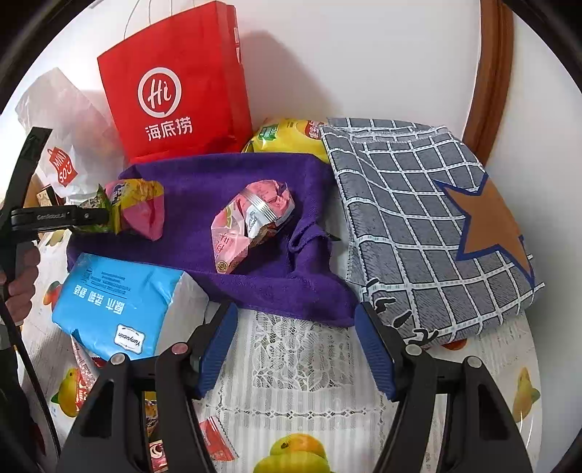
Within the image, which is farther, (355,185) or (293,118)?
(293,118)

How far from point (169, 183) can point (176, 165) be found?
0.100 ft

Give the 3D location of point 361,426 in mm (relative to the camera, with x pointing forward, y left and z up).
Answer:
(121, -48, -132)

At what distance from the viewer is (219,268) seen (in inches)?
7.63

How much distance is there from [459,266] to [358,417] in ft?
0.56

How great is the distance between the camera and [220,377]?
14.8 cm

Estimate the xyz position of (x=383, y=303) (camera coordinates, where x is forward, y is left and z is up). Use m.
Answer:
(0.145, -0.061, -0.040)

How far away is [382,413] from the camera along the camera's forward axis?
0.412ft

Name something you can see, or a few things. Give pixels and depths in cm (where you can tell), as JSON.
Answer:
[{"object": "red paper bag", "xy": [171, 87], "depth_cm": 21.7}, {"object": "checked grey cloth", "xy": [418, 218], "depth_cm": 21.9}, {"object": "yellow chip bag", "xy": [287, 136], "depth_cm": 31.2}, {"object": "blue tissue pack", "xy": [116, 294], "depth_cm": 12.6}, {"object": "towel", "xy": [232, 174], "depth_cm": 30.7}, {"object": "green packet", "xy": [95, 203]}]

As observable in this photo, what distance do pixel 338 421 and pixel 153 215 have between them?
0.29 m

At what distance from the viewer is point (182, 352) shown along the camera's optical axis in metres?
0.07

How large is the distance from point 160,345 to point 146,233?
0.568 ft

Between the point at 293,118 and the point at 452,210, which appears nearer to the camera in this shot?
the point at 452,210

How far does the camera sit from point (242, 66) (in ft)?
0.88

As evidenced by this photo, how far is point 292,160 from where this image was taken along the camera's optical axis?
28.9 cm

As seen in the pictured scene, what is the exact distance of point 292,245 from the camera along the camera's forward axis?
7.42 inches

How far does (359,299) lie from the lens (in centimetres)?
18.3
